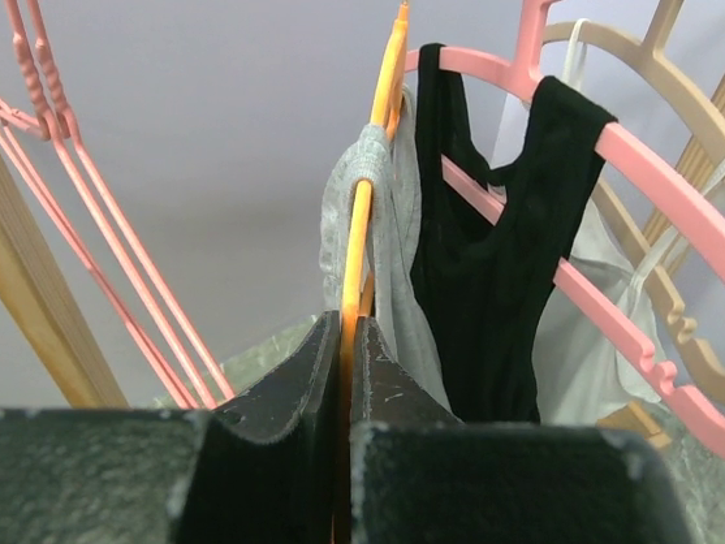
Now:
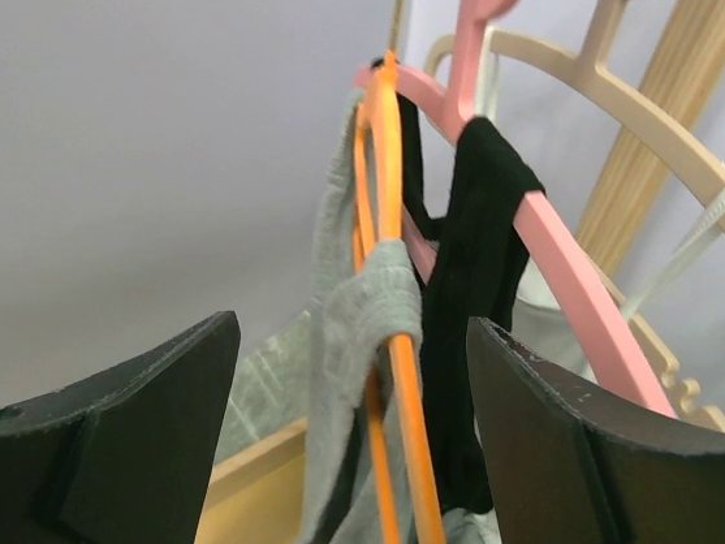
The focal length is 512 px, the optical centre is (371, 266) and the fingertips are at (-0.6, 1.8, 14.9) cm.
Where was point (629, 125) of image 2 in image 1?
[673, 104]
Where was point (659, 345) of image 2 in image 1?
[671, 290]
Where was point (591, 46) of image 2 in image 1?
[652, 34]
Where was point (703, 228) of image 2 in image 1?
[711, 185]
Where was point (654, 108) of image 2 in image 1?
[692, 87]
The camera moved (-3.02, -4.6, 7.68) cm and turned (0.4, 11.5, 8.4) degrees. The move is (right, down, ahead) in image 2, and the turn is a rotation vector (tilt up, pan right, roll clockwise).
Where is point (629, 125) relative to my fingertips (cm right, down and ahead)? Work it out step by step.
Match in image 1: (673, 104)
Lens distortion: small
Without the rotation = (673, 104) rotated by (-0.4, -11.5, -8.4) degrees = (524, 90)
Shift in x = 524 - 629 = -105 px
Pixels from centre = 524 - 371 = 153 px
Depth = (focal length * move right - pixels from centre * move ahead) / shift = (512 * (-3.02) - 153 * 7.68) / (-105) = (-1546.24 - 1175.04) / (-105) = -2721.28 / (-105) = 25.9 cm
Right of the camera = (x - centre x) * depth / focal length = (629 - 371) * 25.9 / 512 = 13.1 cm
Down from the camera = (y - centre y) * depth / focal length = (125 - 266) * 25.9 / 512 = -7.1 cm
From the fingertips = (right, down, depth) - fingertips = (13.1, -7.1, 25.9) - (-0.6, 1.8, 14.9) = (13.7, -8.9, 11.0) cm
Is that point where the fingertips would close? no
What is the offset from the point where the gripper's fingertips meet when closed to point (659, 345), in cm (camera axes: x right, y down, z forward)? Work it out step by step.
Match in image 1: (671, 290)
Lens distortion: small
Without the rotation = (671, 290) rotated by (-0.4, -11.5, -8.4) degrees = (547, 258)
Shift in x = 547 - 659 = -112 px
Pixels from centre = 547 - 371 = 176 px
Depth = (focal length * move right - pixels from centre * move ahead) / shift = (512 * (-3.02) - 176 * 7.68) / (-112) = (-1546.24 - 1351.68) / (-112) = -2897.92 / (-112) = 25.9 cm
Right of the camera ~ 14.7 cm
Down from the camera ~ 4.1 cm
From the fingertips = (right, down, depth) - fingertips = (14.7, 4.1, 25.9) - (-0.6, 1.8, 14.9) = (15.3, 2.3, 11.0) cm
Is that point where the fingertips would close? no
